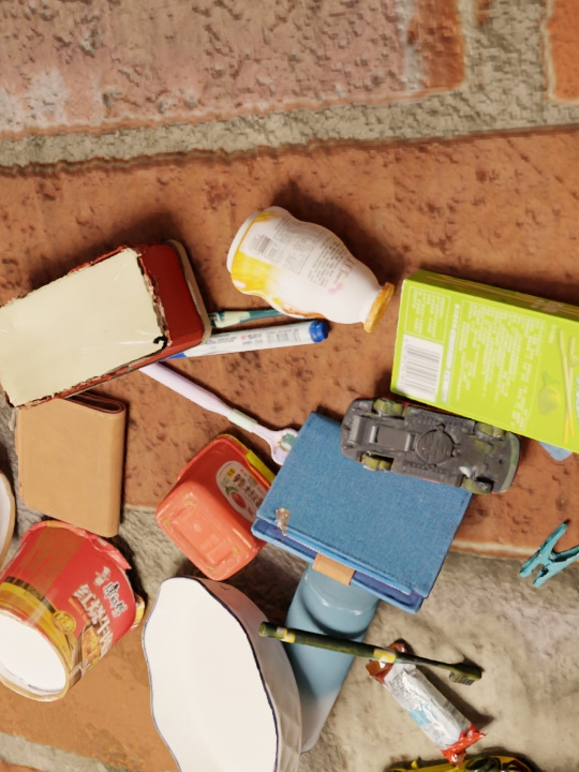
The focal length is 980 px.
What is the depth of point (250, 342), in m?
0.73
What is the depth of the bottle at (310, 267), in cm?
65.9
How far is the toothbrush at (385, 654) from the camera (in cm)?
74.6
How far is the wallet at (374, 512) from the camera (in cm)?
70.7
